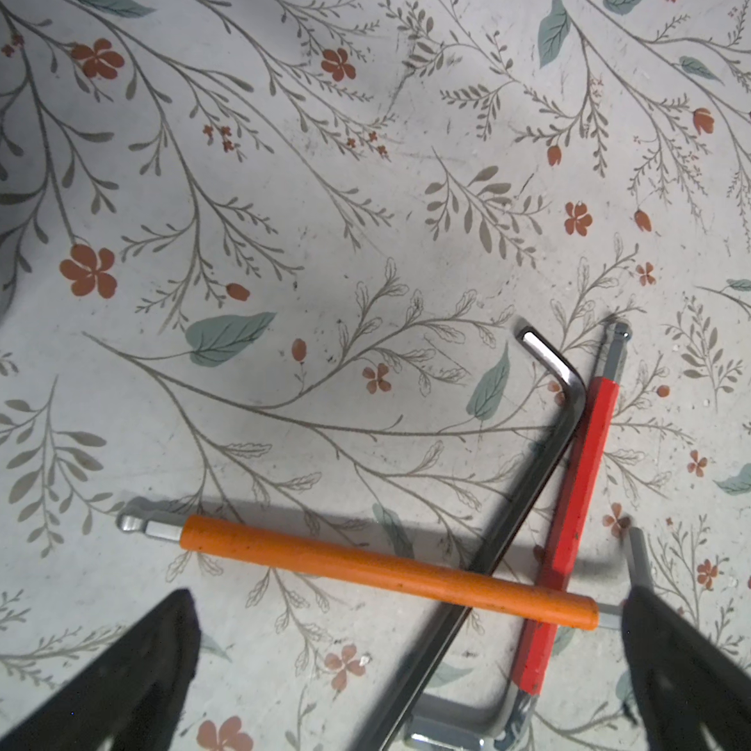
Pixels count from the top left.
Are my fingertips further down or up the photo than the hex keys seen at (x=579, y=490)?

down

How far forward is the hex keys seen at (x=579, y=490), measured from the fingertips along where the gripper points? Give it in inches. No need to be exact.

3

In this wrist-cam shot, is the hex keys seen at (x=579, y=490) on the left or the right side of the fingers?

right

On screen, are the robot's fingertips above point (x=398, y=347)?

no

